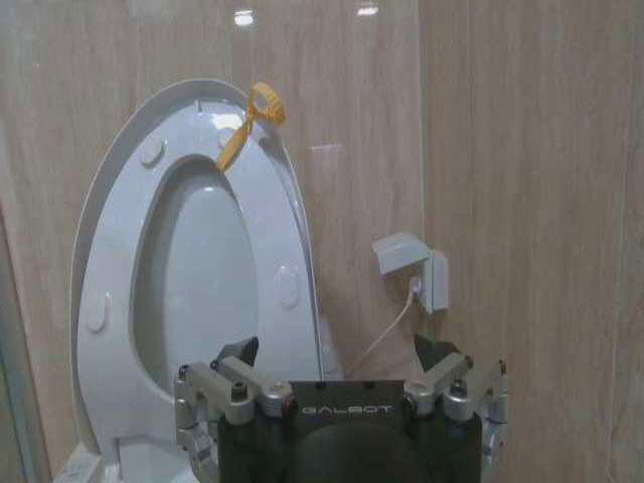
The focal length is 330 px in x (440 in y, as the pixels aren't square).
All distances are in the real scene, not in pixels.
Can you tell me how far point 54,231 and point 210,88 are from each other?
53.9cm

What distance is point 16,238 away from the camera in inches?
31.05

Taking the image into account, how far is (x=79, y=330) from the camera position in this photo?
0.504m

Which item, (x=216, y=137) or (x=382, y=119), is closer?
(x=216, y=137)

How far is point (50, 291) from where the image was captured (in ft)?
2.607

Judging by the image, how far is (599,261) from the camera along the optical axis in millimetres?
320

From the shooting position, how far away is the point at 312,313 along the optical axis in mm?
477

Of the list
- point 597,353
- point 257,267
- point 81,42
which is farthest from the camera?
point 81,42

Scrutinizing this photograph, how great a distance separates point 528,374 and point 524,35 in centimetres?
33.1

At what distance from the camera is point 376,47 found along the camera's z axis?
2.547 ft

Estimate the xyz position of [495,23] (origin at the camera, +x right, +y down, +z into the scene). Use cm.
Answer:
(25.0, -24.7, 47.5)

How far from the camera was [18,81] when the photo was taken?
768 mm

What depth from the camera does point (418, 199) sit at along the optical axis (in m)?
0.805

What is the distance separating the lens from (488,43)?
1.626 feet

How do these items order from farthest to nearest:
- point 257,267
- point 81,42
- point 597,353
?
point 81,42 > point 257,267 > point 597,353

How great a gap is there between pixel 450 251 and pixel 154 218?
0.554 m

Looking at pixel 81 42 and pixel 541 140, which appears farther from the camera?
pixel 81 42

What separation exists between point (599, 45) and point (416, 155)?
1.604ft

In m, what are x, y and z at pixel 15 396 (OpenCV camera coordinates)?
(-0.759, 0.274, 0.799)

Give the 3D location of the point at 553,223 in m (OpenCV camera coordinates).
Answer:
(0.266, -0.021, 0.377)

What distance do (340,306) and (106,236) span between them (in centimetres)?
51.4

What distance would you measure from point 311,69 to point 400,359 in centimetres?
57.7

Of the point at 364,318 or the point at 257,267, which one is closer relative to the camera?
the point at 257,267
